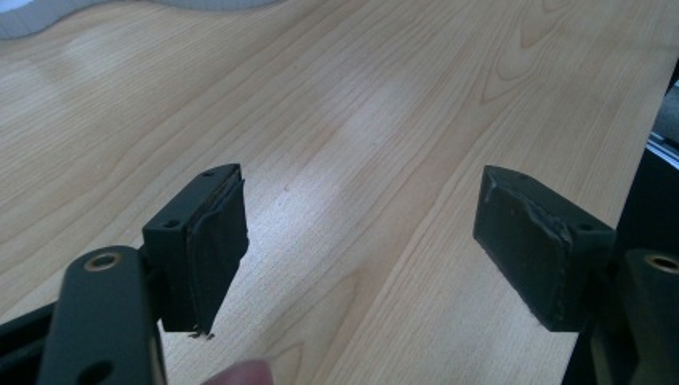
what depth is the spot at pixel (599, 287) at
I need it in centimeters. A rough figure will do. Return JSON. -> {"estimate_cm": 7}
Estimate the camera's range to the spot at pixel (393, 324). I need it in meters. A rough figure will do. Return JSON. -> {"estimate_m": 0.15}
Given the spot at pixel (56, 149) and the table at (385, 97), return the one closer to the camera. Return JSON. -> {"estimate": "spot at pixel (56, 149)"}
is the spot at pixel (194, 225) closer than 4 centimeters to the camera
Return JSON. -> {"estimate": false}
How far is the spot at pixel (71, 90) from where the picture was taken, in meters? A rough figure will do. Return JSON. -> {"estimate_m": 0.19}
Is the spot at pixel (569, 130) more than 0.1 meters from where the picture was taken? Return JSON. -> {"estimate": true}
